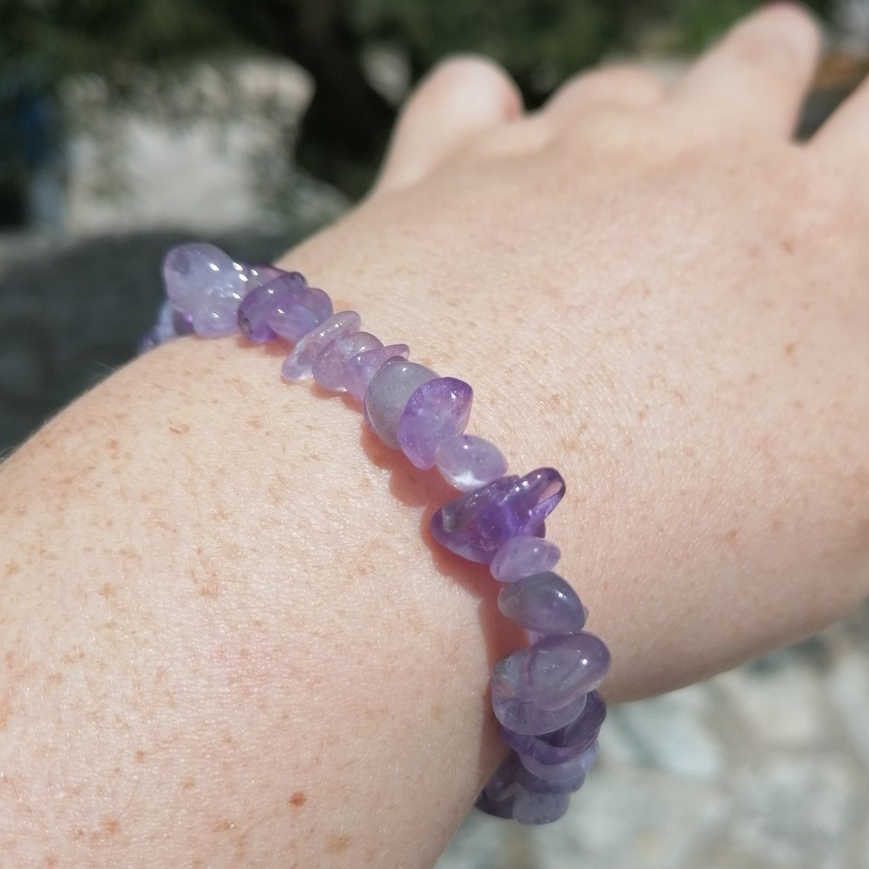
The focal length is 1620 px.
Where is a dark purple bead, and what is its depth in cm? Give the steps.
Location: (466, 527)
Edges: (434, 538), (544, 522)
Size in the image = √((544 − 434)² + (538 − 522)²) = 111 px
Real size ≈ 1.1 cm
Depth = focal length × real size ÷ size in the image = 1620 × 1.1 ÷ 111 = 16.1 cm
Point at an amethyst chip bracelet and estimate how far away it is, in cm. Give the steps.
Location: (463, 524)
Edges: (207, 243), (596, 752)
Size in the image = √((596 − 207)² + (752 − 243)²) = 641 px
Real size ≈ 6.3 cm
Depth = focal length × real size ÷ size in the image = 1620 × 6.3 ÷ 641 = 15.9 cm
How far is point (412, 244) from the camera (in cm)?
18.8
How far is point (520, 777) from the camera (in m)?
0.167
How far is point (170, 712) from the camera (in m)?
0.149
